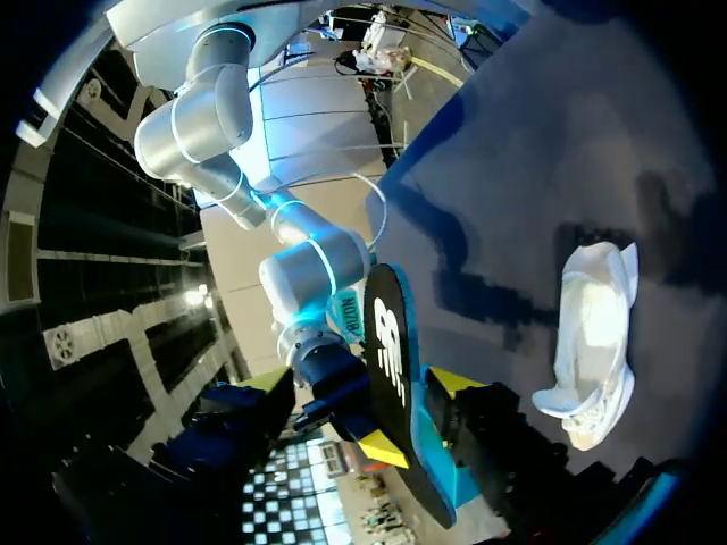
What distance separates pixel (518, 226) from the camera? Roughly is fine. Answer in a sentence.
From the lens, pixel (518, 226) is about 12 inches away.
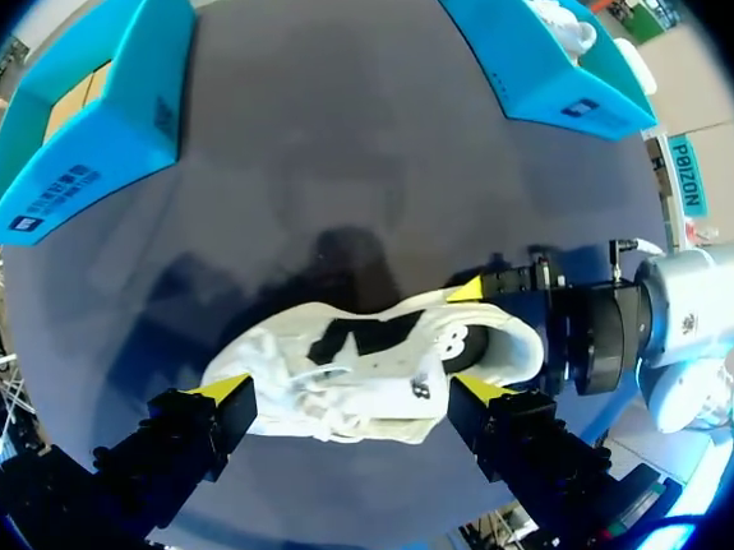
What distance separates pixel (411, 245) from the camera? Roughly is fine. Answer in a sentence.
From the lens, pixel (411, 245) is about 11 inches away.
